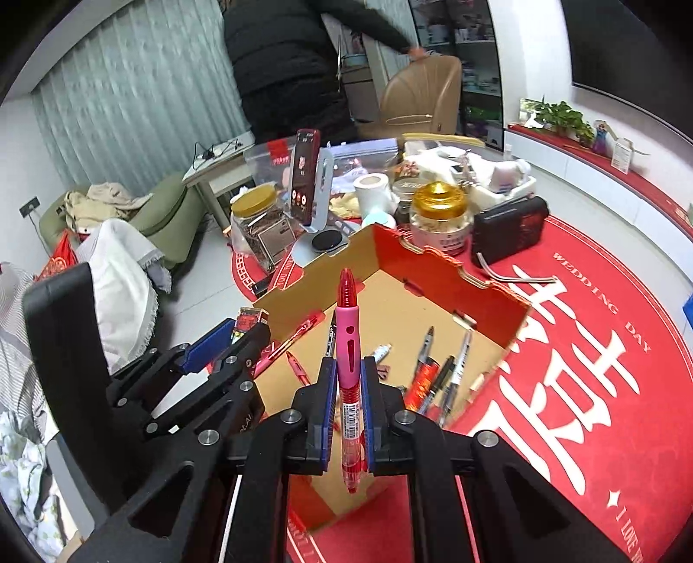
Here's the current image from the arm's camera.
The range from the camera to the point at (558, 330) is 28 cm.
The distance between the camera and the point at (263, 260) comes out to 60 cm.
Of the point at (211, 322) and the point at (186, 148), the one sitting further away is the point at (186, 148).
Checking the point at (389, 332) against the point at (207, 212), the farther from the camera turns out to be the point at (207, 212).
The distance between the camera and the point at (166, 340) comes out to 109 cm.
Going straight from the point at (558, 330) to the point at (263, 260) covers 59 cm.
